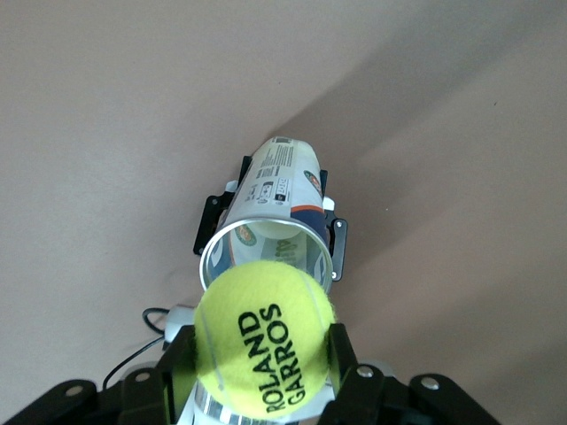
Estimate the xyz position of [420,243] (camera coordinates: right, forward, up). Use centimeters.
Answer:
(16.9, 42.9, -3.8)

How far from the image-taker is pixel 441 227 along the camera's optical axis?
1.370ft

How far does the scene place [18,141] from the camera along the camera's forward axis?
14.66 inches

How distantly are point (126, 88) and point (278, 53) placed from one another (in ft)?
0.522

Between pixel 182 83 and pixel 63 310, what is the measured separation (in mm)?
370

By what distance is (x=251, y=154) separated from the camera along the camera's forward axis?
378mm

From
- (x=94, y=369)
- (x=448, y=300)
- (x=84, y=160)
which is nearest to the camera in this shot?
(x=84, y=160)

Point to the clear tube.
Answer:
(271, 207)

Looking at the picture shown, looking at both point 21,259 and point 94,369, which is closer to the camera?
point 21,259

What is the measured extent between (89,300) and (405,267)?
1.427ft

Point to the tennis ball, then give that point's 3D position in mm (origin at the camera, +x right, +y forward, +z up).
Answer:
[263,336], at (-8, 129, -47)

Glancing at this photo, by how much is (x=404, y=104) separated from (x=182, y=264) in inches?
12.87

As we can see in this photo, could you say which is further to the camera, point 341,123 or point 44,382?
point 44,382

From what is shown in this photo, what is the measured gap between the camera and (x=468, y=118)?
0.357 meters

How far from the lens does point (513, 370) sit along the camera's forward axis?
0.531 m

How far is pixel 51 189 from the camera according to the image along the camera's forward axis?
0.398 meters

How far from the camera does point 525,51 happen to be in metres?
0.328

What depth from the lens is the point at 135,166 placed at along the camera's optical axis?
0.385 meters

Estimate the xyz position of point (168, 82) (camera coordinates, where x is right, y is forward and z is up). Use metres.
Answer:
(-0.118, 0.344, 0.132)
